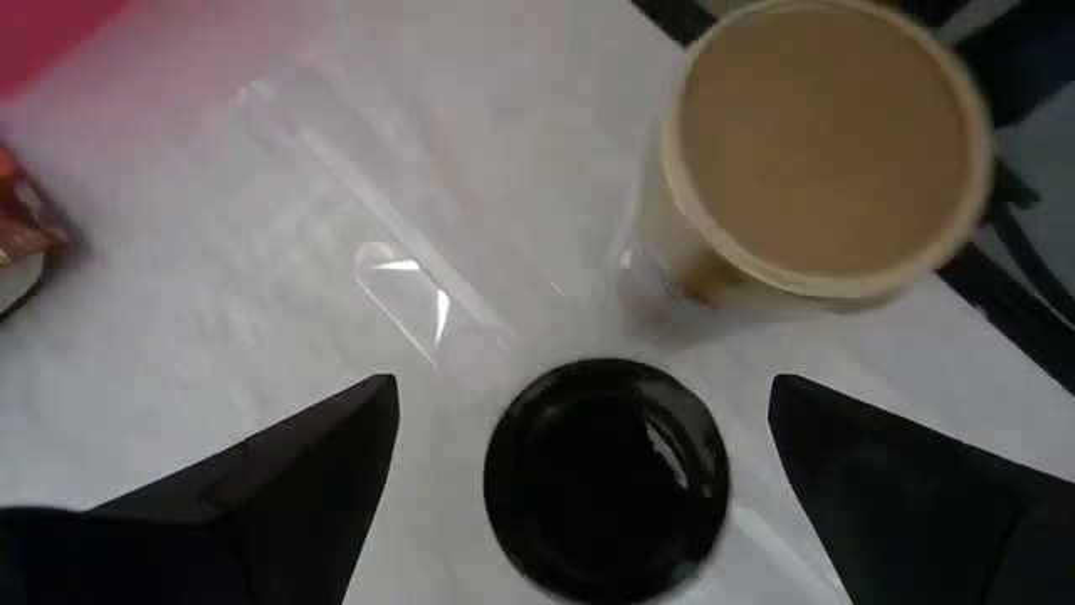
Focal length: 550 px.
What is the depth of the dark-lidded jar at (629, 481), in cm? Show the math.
True size ≈ 8.8 cm
Edges: (484, 481), (729, 481)
Apparent size = 729 - 484 = 245 px
Distance from the camera = focal length × true size / apparent size = 550 × 8.8 / 245 = 19.8 cm
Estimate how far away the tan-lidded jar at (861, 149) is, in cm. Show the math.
True size ≈ 5.9 cm
Edges: (660, 149), (993, 149)
Apparent size = 993 - 660 = 333 px
Distance from the camera = focal length × true size / apparent size = 550 × 5.9 / 333 = 9.7 cm
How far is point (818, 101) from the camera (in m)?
0.10
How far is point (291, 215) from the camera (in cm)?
21.4
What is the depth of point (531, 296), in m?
0.21
